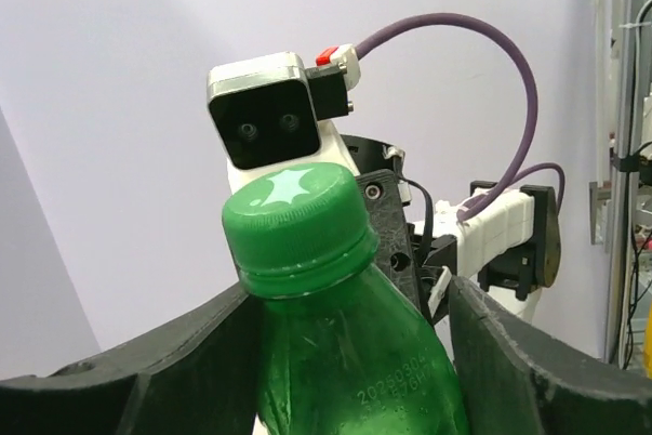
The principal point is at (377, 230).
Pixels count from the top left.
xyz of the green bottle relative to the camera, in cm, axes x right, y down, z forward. [-0.4, 4.4, 11.1]
